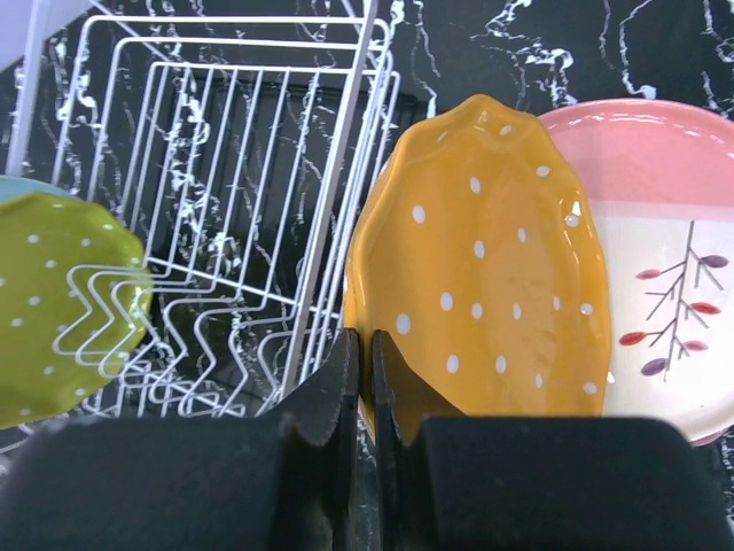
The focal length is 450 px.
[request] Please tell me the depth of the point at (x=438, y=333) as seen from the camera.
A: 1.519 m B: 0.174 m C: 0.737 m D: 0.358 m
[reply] B
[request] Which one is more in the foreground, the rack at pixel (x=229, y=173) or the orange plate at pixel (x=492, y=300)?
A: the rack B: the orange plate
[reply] B
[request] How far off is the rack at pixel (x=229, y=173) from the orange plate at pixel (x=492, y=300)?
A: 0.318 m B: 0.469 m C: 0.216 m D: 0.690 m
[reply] A
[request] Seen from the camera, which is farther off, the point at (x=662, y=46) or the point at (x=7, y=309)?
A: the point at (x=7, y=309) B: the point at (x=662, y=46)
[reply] A
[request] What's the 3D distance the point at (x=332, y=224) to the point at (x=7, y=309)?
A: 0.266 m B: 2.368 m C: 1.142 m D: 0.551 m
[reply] A
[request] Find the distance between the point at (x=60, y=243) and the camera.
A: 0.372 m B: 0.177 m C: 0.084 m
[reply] A
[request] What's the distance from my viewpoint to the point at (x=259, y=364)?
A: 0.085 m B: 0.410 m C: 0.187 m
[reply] B
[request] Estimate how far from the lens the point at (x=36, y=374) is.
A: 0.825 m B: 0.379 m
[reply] B
